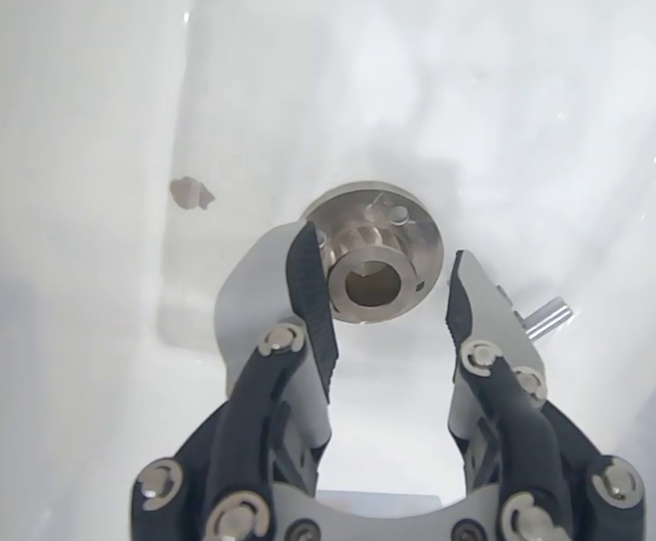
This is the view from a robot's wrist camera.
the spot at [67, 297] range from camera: 15.5 cm
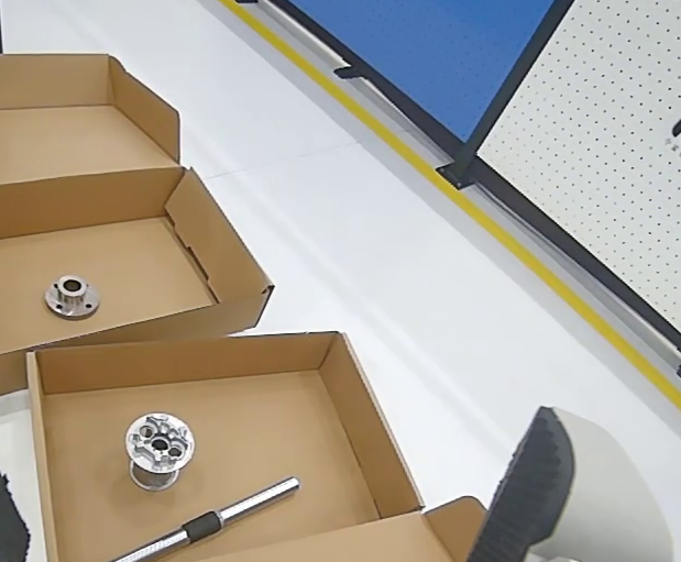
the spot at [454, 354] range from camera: 131.2 cm
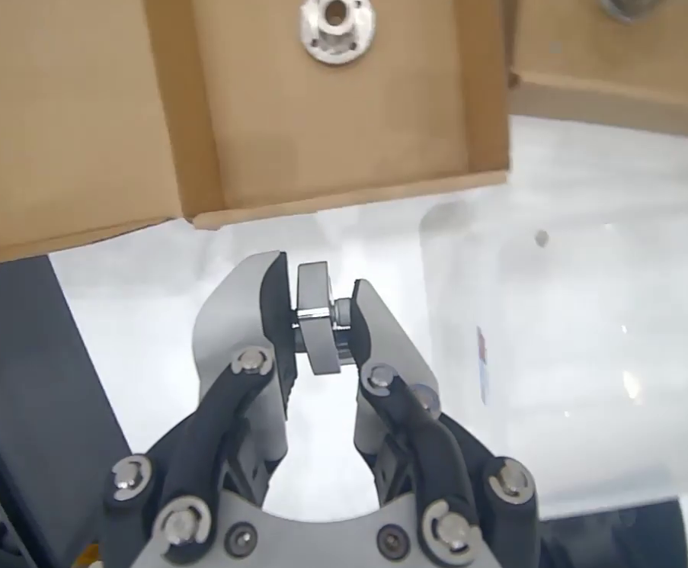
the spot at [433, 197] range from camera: 30.5 cm
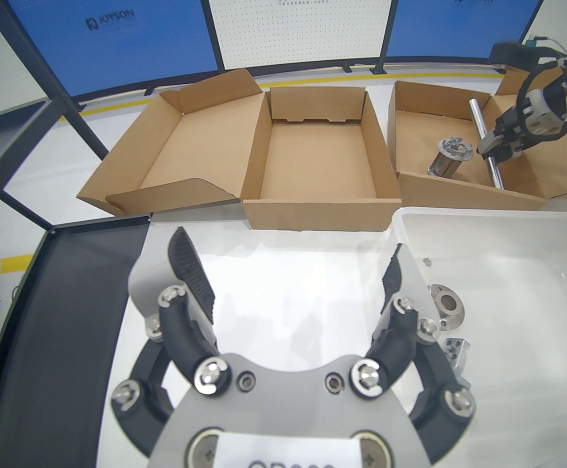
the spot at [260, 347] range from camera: 24.8 cm
